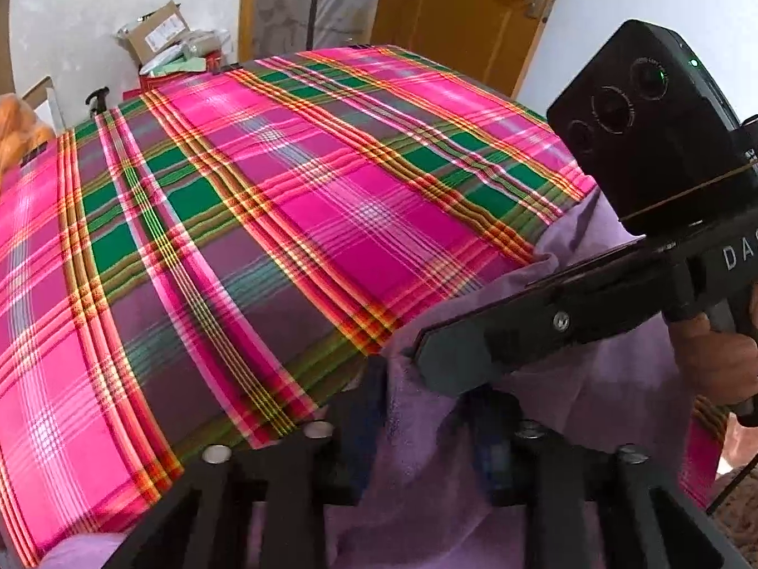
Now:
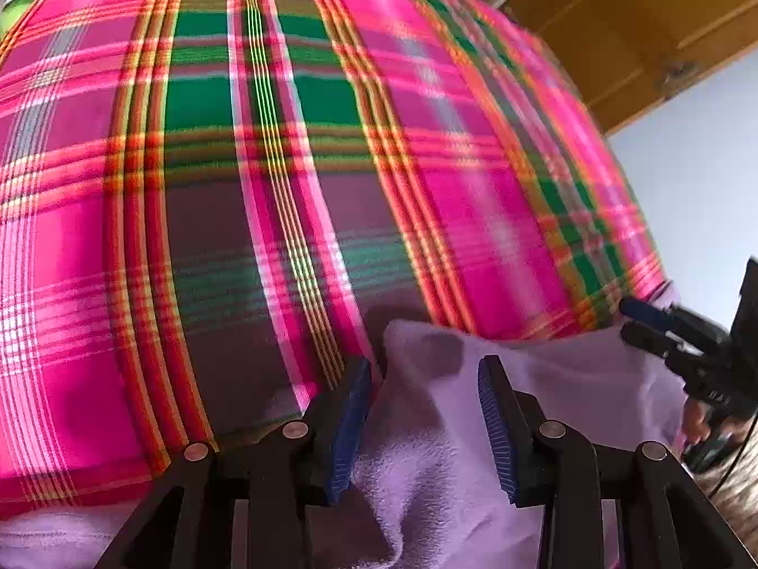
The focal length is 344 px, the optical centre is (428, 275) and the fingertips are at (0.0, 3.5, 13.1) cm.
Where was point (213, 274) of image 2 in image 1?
[148, 341]
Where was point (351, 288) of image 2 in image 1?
[239, 310]
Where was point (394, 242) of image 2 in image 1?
[266, 264]
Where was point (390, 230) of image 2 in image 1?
[261, 258]
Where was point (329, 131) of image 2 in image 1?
[199, 218]
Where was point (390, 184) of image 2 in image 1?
[255, 227]
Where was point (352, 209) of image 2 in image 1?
[229, 258]
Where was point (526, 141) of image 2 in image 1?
[383, 132]
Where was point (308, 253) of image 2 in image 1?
[203, 301]
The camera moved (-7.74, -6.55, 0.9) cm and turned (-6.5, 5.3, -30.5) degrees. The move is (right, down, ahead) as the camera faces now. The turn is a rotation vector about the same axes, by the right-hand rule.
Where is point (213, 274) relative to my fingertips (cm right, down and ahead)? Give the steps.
Match in image 1: (148, 341)
Lens distortion: too large to triangulate
Depth by eye: about 11.7 cm
Right of the camera: about -8.5 cm
Down from the camera: about 0.0 cm
From the fingertips = (right, down, depth) - fingertips = (-8.5, 0.0, 11.7) - (0.0, 3.5, 13.1) = (-8.5, -3.5, -1.4) cm
Between the fingers? no
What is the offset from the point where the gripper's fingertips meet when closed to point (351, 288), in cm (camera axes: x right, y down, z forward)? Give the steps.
Match in image 1: (239, 310)
Lens distortion: too large to triangulate
Depth by eye: about 15.2 cm
Right of the camera = (x - centre x) * depth / focal length = (351 - 428) * 15.2 / 344 = -3.4 cm
Down from the camera = (y - centre y) * depth / focal length = (288 - 275) * 15.2 / 344 = 0.6 cm
From the fingertips = (right, down, depth) - fingertips = (-3.4, 0.6, 15.2) - (0.0, 3.5, 13.1) = (-3.4, -2.9, 2.1) cm
Between the fingers? no
